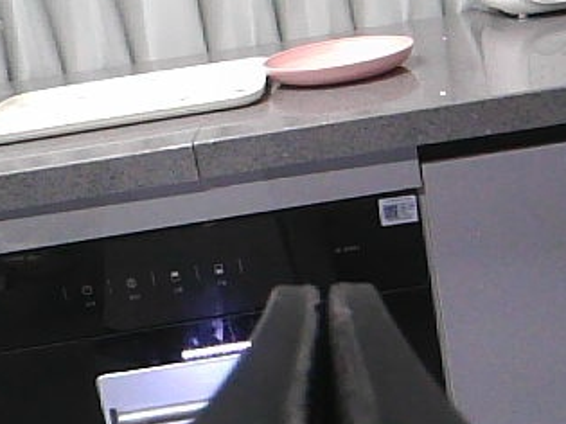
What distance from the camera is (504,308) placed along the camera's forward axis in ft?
3.201

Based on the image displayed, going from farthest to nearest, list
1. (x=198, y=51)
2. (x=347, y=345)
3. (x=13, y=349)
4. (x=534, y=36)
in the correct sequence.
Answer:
(x=198, y=51), (x=534, y=36), (x=13, y=349), (x=347, y=345)

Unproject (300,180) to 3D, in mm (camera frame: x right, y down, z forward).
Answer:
(19, -33, 933)

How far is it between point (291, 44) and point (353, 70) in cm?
42.9

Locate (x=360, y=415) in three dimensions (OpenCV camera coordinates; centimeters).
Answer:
(0.7, 1.9, 8.7)

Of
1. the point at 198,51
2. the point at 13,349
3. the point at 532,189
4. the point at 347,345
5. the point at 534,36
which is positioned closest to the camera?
the point at 347,345

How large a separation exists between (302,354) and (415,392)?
0.53 inches

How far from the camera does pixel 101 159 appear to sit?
0.919 m

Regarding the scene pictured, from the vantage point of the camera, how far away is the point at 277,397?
0.089 m

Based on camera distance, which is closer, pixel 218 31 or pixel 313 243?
pixel 313 243

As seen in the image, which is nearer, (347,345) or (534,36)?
(347,345)

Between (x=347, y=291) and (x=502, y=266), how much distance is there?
878 mm

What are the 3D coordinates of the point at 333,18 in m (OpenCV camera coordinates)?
(0.085, -0.329, 1.494)

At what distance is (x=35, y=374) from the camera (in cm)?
101.7

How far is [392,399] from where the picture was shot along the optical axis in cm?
8.8

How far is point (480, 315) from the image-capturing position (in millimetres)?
980

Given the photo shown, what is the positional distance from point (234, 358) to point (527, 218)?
1.163 feet

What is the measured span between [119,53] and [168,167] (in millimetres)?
671

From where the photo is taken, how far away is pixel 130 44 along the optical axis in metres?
1.538

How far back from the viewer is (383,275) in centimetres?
97.1

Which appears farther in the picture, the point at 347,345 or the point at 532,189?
the point at 532,189

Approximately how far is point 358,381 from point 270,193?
847 millimetres

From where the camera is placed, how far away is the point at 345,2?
149.0 centimetres
